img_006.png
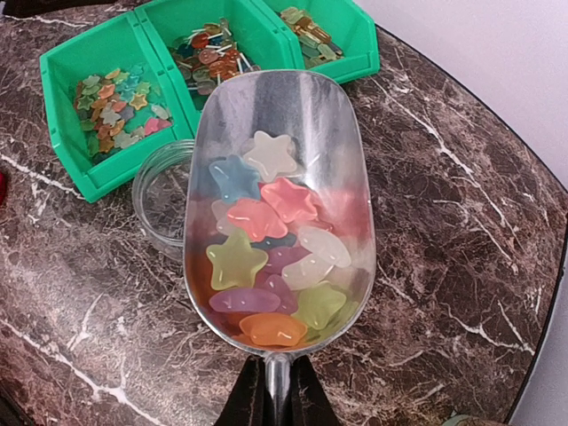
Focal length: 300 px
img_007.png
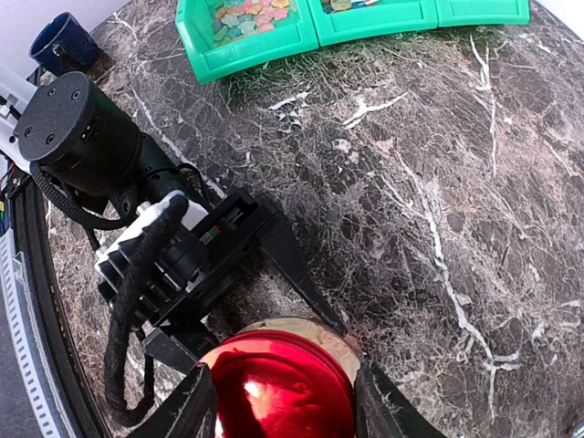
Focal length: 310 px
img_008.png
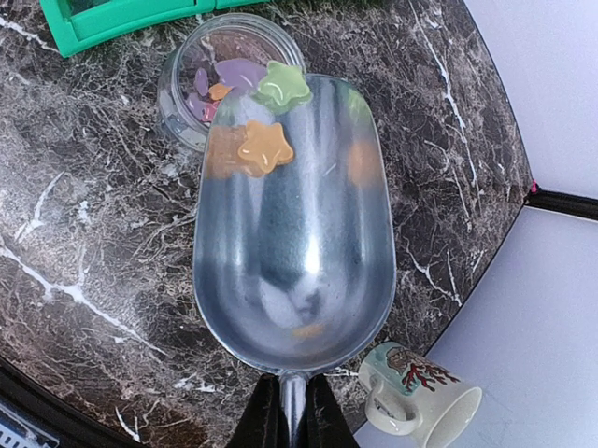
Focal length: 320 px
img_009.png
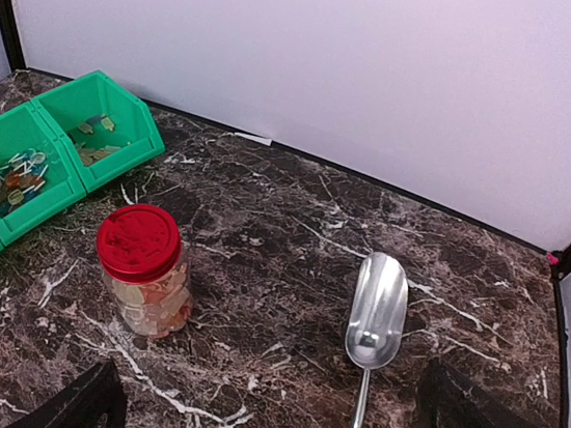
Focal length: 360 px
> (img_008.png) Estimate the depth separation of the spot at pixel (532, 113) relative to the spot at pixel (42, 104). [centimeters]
23.6 cm
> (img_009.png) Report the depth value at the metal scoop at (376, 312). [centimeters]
31.9 cm
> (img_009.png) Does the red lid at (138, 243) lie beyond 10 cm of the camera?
yes
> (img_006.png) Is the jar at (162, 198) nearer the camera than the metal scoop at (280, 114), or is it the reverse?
the metal scoop
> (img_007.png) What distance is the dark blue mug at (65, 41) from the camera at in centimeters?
31.7 cm
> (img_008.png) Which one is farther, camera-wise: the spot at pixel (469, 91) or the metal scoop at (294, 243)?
the spot at pixel (469, 91)
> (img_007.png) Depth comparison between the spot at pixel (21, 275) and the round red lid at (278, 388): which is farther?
the spot at pixel (21, 275)
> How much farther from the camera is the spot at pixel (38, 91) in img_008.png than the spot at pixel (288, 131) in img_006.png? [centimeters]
4.7 cm
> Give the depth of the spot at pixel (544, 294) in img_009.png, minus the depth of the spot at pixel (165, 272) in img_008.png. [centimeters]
17.4 cm
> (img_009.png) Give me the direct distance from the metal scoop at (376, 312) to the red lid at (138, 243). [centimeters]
21.8 cm
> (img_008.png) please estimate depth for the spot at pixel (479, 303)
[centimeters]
49.7 cm
